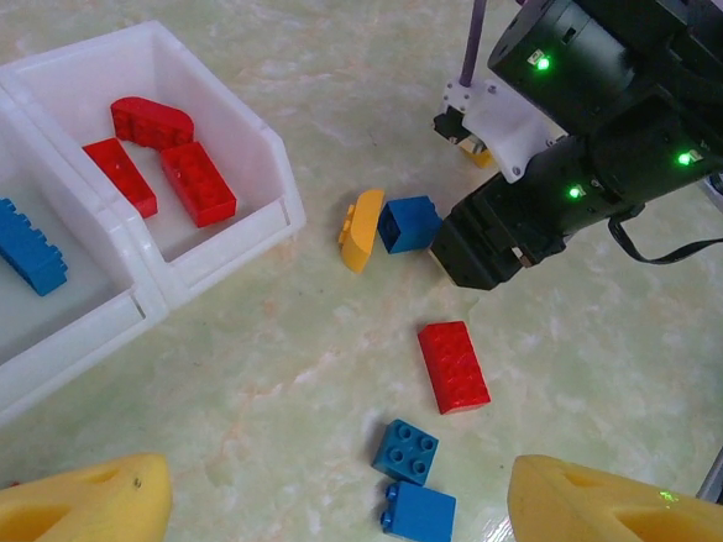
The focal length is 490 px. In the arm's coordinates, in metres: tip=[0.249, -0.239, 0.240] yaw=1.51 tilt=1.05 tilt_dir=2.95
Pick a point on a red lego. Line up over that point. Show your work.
Red lego: at (455, 364)
Spot straight below the gripper: (253, 531)
Gap right in the image ~ 0.130 m
Gap up in the image ~ 0.112 m
Image right, in the arm's axes = (cos(yaw), sin(yaw)) = (cos(1.51), sin(1.51)) = (0.061, 0.998)
Image up, in the arm's axes = (-sin(yaw), cos(yaw)) = (-0.998, 0.061)
Move = gap right * image right + gap up * image up = 0.130 * (0.061, 0.998) + 0.112 * (-0.998, 0.061) = (-0.104, 0.137) m
Goal = tip + move = (0.249, -0.239) + (-0.104, 0.137) = (0.145, -0.102) m
Distance to move = sqrt((-0.104)**2 + 0.137**2) = 0.172 m
Lined up already (within 0.02 m)? 0.172 >= 0.02, so no
